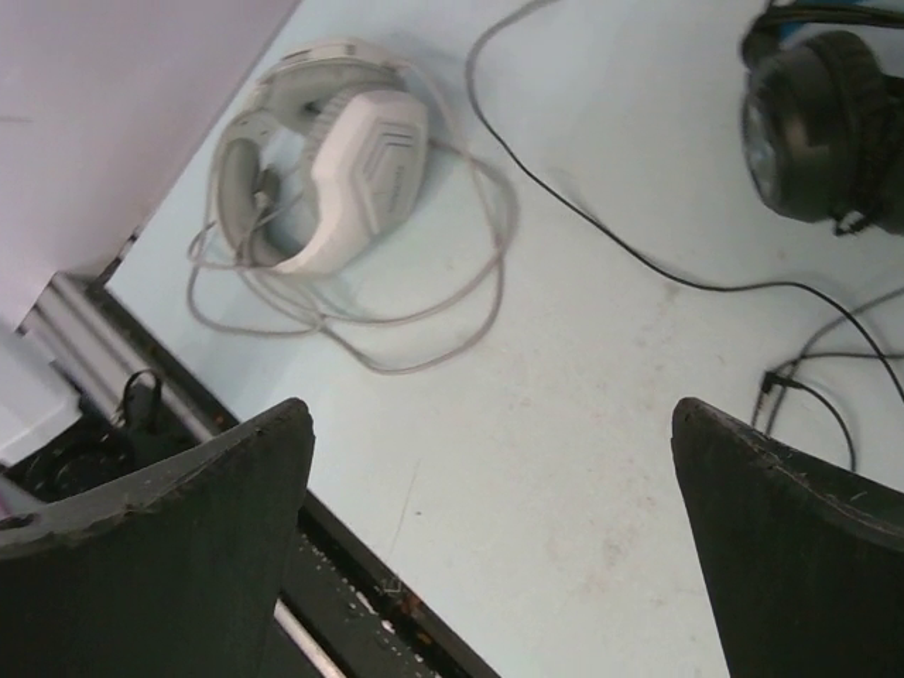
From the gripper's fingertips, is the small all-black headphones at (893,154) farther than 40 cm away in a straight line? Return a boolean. False
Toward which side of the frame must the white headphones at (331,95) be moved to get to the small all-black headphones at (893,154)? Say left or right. right
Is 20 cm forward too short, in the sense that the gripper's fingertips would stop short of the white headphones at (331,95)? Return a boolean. True
